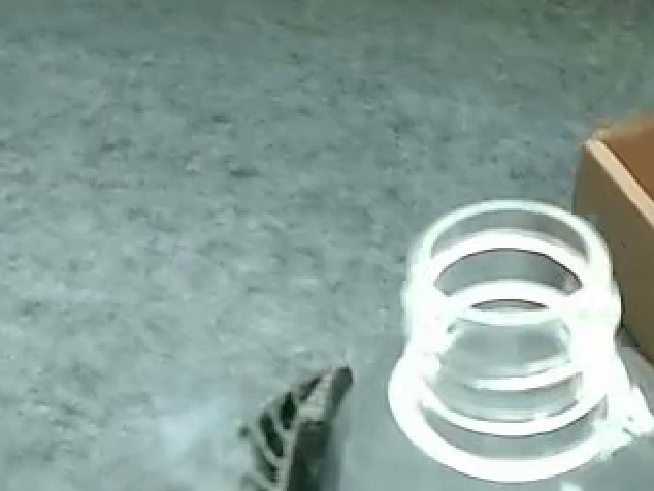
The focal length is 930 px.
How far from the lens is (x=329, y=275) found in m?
0.259

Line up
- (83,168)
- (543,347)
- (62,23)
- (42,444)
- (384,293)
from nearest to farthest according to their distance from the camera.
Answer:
(543,347), (42,444), (384,293), (83,168), (62,23)

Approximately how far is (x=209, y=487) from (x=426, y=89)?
23.4cm

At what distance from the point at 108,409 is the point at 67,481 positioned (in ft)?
0.063

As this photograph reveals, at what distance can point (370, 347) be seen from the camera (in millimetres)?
242

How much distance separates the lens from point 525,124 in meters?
0.302

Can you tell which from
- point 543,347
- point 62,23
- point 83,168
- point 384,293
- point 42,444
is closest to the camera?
point 543,347

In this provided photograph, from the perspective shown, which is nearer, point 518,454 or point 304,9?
point 518,454

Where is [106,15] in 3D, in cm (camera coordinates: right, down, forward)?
(-7.8, -8.2, 34.3)

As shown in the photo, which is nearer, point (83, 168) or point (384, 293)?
point (384, 293)

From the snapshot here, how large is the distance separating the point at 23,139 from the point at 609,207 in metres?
0.179

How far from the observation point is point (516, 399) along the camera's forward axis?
3.78 inches

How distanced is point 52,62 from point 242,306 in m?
0.126

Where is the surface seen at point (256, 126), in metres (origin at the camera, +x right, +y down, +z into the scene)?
(-0.022, -0.038, 0.302)

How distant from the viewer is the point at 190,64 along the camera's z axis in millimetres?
324

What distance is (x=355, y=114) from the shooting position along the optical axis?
0.306 meters

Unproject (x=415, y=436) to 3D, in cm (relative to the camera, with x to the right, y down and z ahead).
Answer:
(1.0, 2.1, 10.2)

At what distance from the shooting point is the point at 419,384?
101mm

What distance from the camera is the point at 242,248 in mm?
266

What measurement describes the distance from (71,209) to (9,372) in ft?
0.182

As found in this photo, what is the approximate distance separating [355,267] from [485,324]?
0.544 ft

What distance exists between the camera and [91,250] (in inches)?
10.50

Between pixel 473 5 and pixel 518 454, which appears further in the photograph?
pixel 473 5
